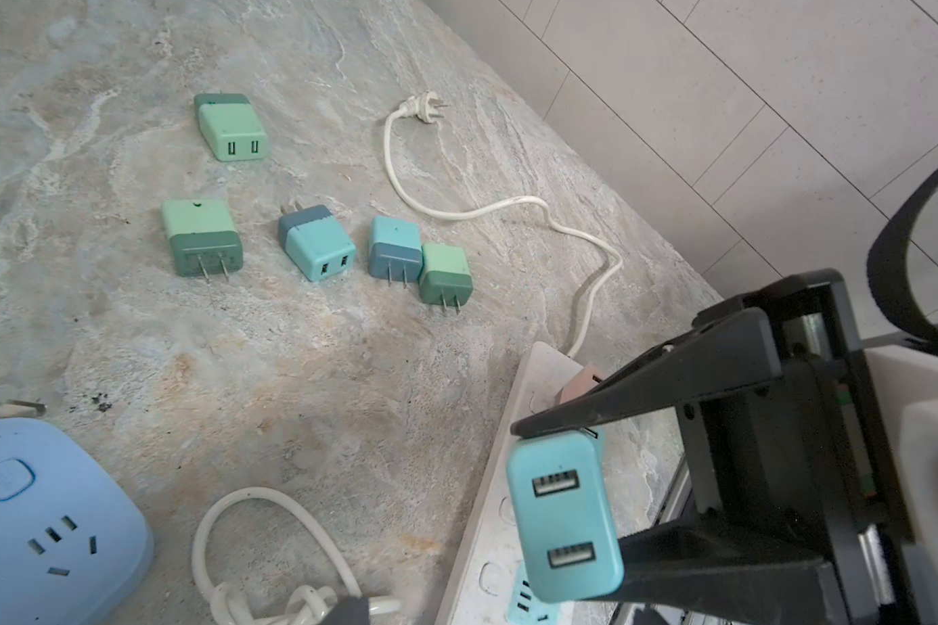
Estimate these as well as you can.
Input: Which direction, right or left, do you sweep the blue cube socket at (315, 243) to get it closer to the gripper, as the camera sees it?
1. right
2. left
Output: 1
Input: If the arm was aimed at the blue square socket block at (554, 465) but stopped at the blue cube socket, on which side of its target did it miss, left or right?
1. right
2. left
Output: 2
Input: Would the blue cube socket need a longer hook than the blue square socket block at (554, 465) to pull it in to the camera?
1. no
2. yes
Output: 2
